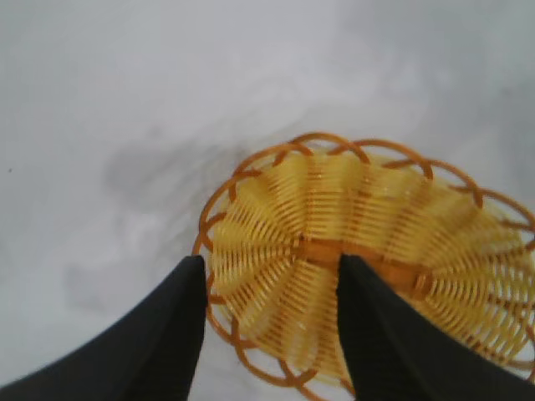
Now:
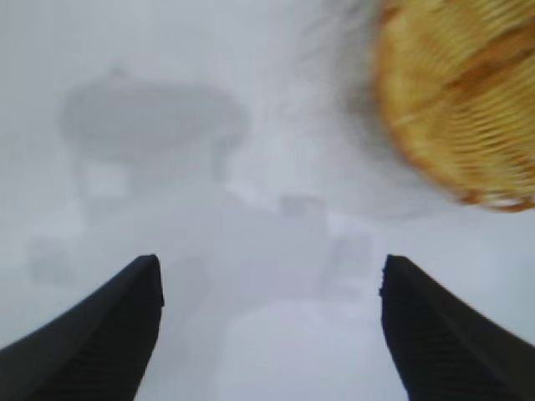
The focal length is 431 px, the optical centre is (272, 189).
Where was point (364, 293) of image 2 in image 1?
out of view
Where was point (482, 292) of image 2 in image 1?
out of view
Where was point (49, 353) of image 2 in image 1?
on the gripper
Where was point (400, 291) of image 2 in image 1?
on the gripper
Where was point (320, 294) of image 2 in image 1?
out of view
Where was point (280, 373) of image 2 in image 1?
out of view
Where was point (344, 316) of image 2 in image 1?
out of view
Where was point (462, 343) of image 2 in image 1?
on the gripper
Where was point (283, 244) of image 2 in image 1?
out of view
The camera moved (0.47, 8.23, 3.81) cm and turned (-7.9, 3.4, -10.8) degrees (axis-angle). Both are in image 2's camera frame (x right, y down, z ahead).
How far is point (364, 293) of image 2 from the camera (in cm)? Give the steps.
Match in image 1: out of view, so can't triangulate
Estimated depth ≈ 23.3 cm
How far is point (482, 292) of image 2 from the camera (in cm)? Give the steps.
Match in image 1: out of view, so can't triangulate
Estimated depth ≈ 23.9 cm
